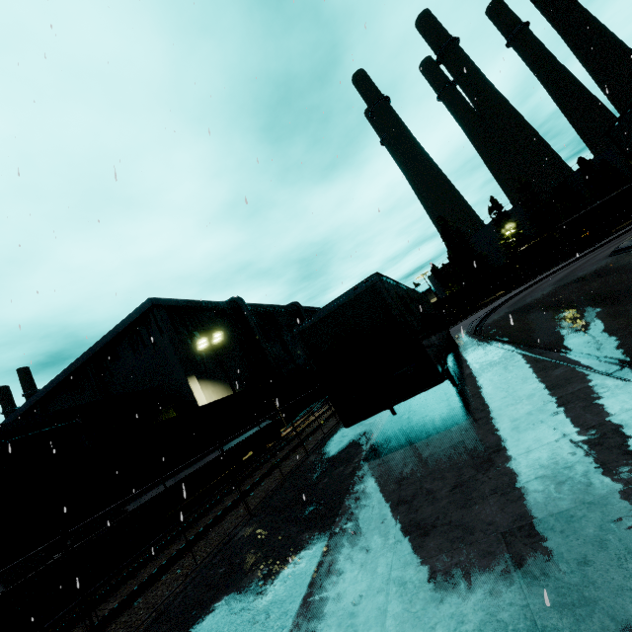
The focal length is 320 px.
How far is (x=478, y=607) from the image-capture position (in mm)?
2553

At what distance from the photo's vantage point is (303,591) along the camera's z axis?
15.9 ft

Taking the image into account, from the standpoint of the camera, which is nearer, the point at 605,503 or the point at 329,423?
the point at 605,503

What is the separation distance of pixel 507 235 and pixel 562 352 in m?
58.7

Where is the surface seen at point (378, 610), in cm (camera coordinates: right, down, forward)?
(61, 286, 307)

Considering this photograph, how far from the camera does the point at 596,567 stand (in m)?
2.36

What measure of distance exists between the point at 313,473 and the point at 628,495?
9369 millimetres

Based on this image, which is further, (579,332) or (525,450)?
(579,332)

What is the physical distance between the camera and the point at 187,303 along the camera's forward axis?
103 ft

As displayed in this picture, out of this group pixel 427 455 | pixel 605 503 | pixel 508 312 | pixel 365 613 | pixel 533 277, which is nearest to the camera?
pixel 605 503

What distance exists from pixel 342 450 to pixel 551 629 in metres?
10.3

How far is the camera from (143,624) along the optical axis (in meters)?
5.83

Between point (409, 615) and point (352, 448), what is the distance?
352 inches

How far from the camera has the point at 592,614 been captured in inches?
82.0

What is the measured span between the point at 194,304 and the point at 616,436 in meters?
32.7

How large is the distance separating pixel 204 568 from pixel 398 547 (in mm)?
5509

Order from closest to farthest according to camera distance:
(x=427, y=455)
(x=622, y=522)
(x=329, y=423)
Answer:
(x=622, y=522) → (x=427, y=455) → (x=329, y=423)

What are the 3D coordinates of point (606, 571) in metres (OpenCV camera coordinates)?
(2.11, 1.85, 2.29)

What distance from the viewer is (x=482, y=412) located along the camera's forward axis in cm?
662

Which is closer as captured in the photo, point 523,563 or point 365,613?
point 523,563

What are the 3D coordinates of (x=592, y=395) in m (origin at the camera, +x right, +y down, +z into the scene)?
(4.23, 1.21, 4.82)

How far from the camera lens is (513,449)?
4566 mm

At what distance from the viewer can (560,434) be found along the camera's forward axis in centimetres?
428
